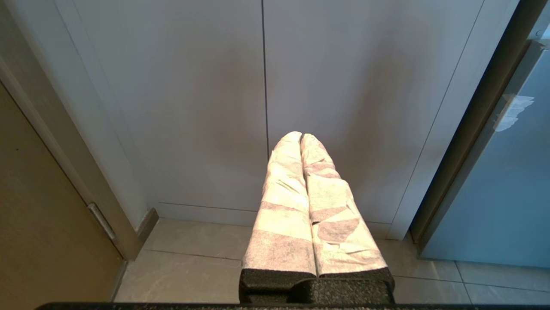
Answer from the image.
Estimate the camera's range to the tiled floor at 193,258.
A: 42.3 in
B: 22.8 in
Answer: A: 42.3 in
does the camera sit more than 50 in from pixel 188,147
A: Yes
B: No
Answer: B: No
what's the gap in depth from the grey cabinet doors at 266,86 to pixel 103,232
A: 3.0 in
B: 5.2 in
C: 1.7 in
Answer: B: 5.2 in
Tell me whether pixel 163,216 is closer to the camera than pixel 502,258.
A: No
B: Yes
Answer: A: No
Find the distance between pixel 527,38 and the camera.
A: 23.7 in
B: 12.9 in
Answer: A: 23.7 in
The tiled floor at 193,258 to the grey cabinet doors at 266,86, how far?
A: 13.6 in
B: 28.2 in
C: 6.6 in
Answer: B: 28.2 in
